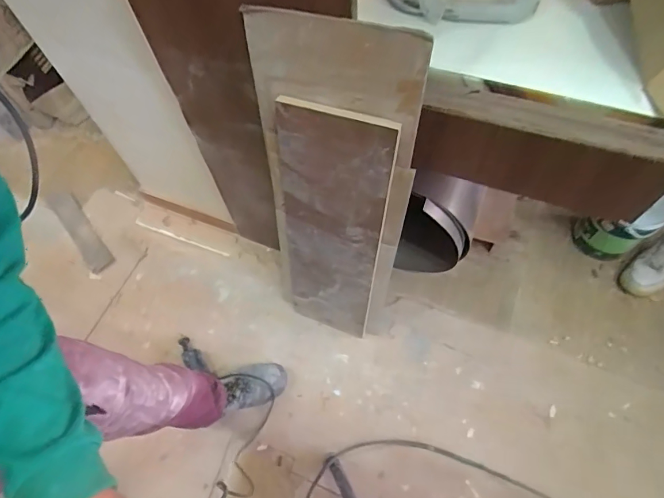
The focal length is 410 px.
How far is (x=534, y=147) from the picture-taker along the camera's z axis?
699 mm

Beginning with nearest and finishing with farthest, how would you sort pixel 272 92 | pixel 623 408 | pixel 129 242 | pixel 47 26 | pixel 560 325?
pixel 272 92 → pixel 47 26 → pixel 623 408 → pixel 560 325 → pixel 129 242

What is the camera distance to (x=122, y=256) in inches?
57.46

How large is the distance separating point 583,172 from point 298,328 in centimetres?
87.4

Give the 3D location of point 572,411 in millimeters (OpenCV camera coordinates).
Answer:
(654, 443, 1157)

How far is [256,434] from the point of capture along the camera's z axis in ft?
3.856

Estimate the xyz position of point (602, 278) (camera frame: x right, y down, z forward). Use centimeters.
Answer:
(87.3, 9.6, 137.9)

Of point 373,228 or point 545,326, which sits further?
point 545,326

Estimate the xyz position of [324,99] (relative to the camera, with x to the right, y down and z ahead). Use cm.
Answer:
(-1.4, -25.8, 71.1)

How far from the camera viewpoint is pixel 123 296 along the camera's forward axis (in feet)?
4.528

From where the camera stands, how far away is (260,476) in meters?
1.120

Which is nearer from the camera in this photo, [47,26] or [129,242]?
[47,26]

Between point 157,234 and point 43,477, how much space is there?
134.0cm

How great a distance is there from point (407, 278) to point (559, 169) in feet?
2.259

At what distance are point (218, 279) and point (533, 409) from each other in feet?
3.353

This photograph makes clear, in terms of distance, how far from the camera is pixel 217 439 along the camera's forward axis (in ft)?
3.685

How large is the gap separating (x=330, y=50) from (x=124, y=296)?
112.8 cm

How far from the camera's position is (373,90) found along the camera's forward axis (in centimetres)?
66.7

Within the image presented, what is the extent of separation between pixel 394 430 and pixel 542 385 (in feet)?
1.438

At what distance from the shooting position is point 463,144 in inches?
30.02

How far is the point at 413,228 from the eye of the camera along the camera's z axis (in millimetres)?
1152

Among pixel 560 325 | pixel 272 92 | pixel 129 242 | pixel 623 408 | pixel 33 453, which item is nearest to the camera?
pixel 33 453

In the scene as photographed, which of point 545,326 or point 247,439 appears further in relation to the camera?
point 545,326
